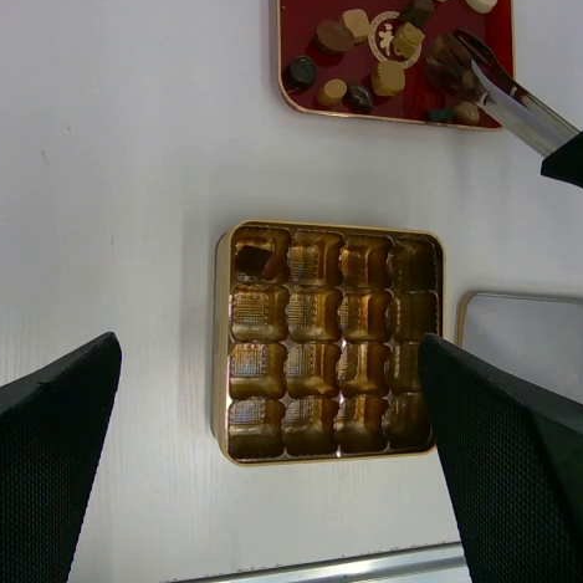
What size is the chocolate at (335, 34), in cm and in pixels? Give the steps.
Actual size ≈ 2.9 cm
Opposite edges: (335, 21), (335, 54)
Size in the image = 54 - 21 = 33 px
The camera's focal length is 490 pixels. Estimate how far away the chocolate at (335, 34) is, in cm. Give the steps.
Depth = focal length * actual size / size in the image = 490 * 2.9 / 33 = 43.1 cm
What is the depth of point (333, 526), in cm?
42.5
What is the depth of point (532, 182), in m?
0.491
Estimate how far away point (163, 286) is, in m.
0.392
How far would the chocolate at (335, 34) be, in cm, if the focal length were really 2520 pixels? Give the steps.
Depth = focal length * actual size / size in the image = 2520 * 2.9 / 33 = 221.5 cm
